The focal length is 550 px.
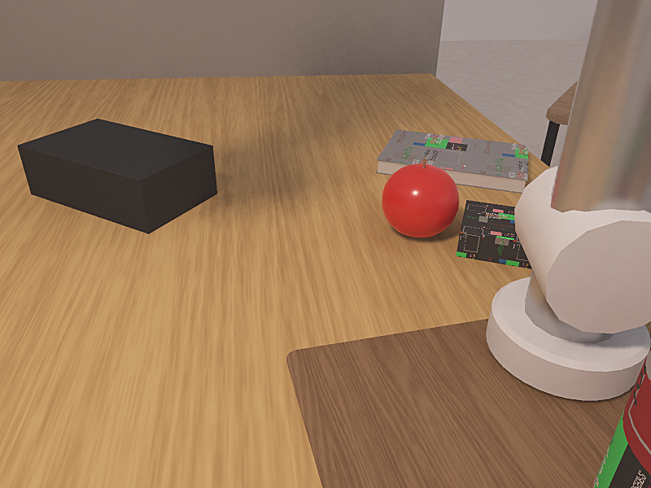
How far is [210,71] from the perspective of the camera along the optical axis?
3.717 ft

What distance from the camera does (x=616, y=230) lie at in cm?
32.0

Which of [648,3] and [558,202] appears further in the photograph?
[558,202]

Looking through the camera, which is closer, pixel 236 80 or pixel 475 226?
pixel 475 226

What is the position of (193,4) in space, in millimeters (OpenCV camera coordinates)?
(-258, -467, 1064)

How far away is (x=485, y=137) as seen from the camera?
84.7cm

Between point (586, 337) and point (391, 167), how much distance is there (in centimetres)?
38.5

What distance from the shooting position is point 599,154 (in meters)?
0.319

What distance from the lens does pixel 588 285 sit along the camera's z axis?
0.340 m

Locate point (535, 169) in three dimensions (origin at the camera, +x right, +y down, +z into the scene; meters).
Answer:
(0.284, -0.101, 0.741)

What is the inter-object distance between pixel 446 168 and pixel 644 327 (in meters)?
0.341

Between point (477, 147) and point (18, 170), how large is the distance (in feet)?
2.009

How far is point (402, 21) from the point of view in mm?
1136

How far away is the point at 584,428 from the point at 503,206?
0.881ft

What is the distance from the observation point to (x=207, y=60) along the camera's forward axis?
1121 mm

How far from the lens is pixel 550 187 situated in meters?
0.381

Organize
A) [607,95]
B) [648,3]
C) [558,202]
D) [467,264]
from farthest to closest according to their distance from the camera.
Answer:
[467,264]
[558,202]
[607,95]
[648,3]
